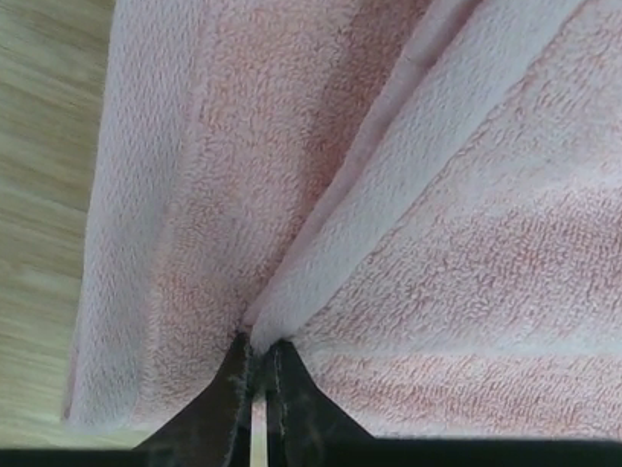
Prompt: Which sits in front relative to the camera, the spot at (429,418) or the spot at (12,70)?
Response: the spot at (12,70)

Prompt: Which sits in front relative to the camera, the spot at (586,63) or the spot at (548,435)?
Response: the spot at (586,63)

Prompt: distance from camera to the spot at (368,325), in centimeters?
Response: approx. 14.5 cm

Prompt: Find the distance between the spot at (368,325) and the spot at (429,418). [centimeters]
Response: approx. 3.9 cm

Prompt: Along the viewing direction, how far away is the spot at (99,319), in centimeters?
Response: approx. 13.9 cm

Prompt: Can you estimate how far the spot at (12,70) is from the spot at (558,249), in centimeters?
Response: approx. 12.3 cm

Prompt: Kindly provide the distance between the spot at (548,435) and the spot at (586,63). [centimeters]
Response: approx. 10.4 cm

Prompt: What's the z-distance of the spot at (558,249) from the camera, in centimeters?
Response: approx. 14.1 cm

